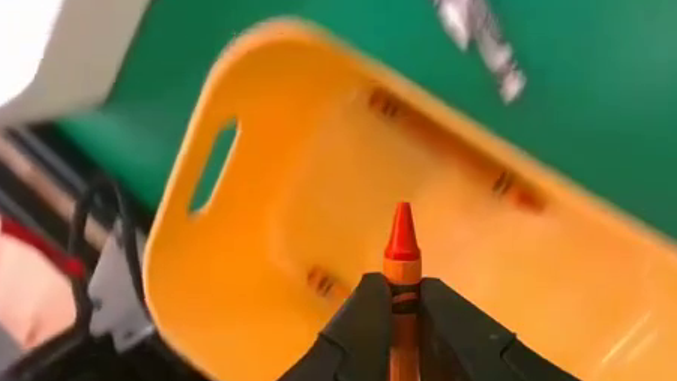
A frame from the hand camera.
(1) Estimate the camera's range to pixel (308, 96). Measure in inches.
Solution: 9.2
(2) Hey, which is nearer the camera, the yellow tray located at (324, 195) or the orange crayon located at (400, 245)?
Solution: orange crayon
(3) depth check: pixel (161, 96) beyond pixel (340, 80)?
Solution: Yes
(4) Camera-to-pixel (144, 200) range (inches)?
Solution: 12.0
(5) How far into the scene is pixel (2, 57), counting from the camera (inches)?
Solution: 9.5
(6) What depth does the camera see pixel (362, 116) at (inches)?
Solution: 9.4
